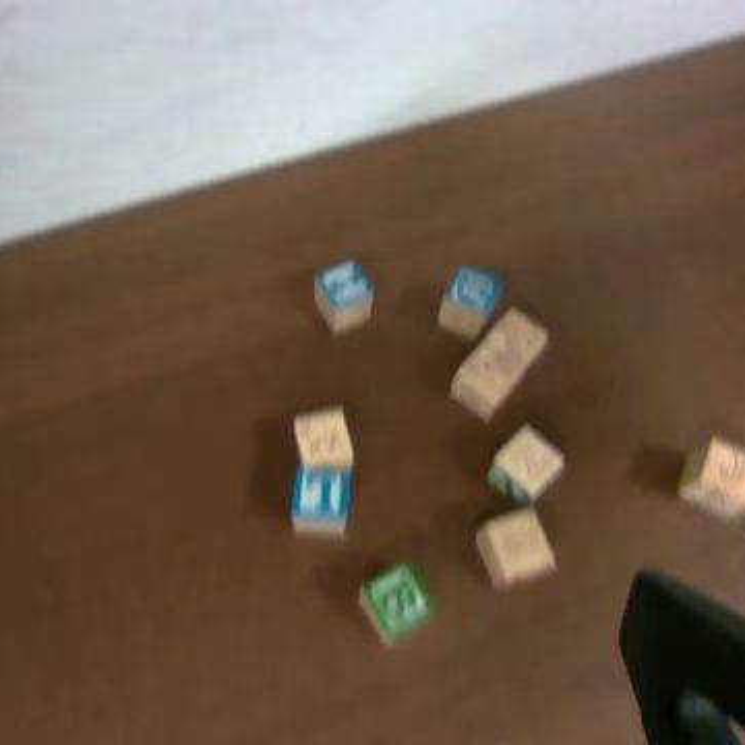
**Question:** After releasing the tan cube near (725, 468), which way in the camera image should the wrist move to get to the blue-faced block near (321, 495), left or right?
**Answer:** Left

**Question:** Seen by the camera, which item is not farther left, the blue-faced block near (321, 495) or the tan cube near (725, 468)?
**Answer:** The tan cube

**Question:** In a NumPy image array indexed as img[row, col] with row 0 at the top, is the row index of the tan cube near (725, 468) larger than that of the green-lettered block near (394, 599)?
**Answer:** No

